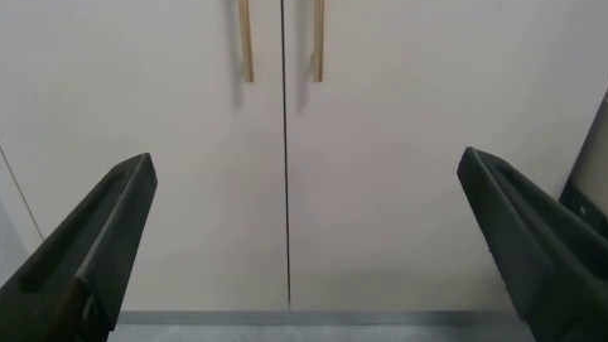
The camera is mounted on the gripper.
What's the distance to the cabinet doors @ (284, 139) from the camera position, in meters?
0.556 m
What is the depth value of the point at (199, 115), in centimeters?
53.0 cm
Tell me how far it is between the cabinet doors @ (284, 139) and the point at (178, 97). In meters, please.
0.147 m
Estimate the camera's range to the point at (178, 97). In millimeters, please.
516 mm
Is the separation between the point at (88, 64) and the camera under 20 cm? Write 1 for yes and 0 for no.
0
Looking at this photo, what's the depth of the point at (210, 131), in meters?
0.544 m
